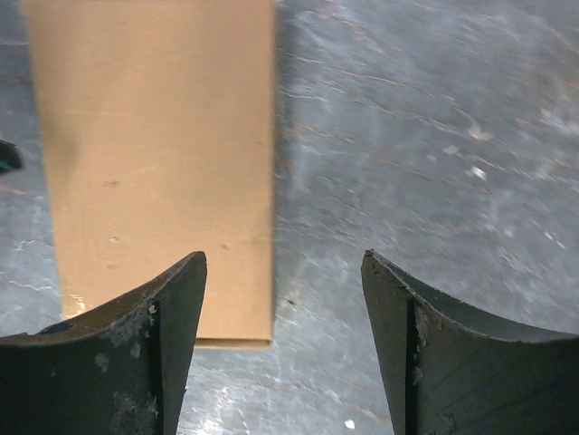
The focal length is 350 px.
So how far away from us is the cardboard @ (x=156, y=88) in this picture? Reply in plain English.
That's 0.186 m.
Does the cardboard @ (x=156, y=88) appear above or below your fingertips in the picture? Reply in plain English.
The cardboard @ (x=156, y=88) appears above the fingertips in the picture.
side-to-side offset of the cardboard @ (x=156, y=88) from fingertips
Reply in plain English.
Something like 0.066 m left.
